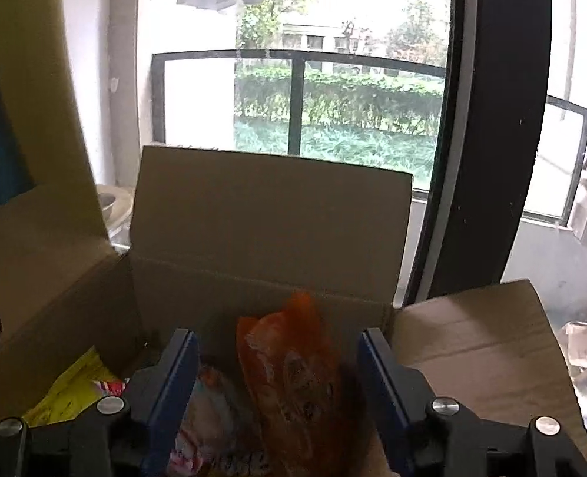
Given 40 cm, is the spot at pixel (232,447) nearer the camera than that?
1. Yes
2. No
1
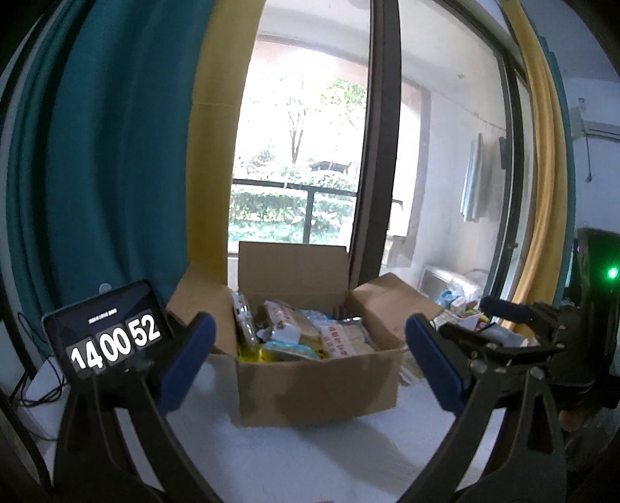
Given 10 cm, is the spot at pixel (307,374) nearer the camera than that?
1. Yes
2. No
2
